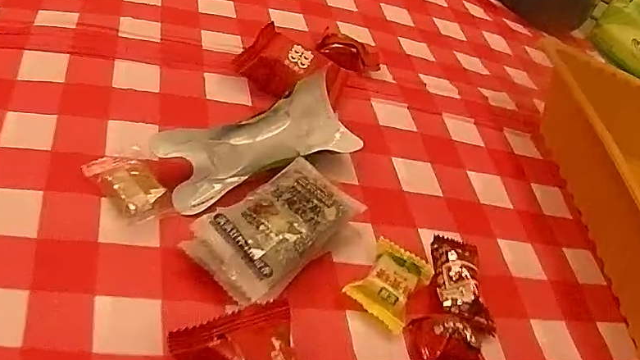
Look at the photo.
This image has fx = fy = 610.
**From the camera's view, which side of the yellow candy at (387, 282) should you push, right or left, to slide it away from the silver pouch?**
Left.

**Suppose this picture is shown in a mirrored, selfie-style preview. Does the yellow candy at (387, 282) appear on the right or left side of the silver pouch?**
Left.

